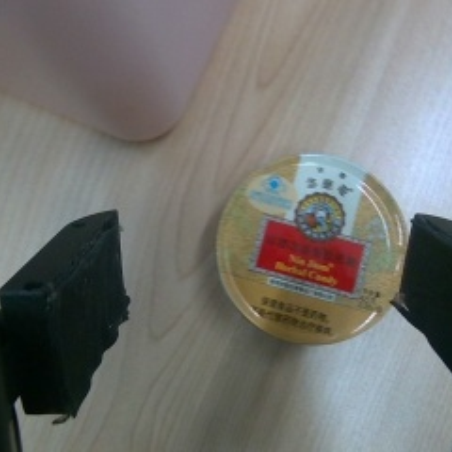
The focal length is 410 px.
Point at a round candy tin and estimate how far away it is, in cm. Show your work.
Position in the image: (313, 226)
Edges: (294, 342), (326, 154)
Size in pixels = √((326 − 294)² + (342 − 154)²) = 191 px
Real size ≈ 6.9 cm
Distance from the camera = focal length × real size / size in pixels = 410 × 6.9 / 191 = 14.8 cm
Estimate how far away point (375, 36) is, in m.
0.178
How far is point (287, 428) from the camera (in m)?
0.165
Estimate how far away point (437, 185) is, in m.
0.170
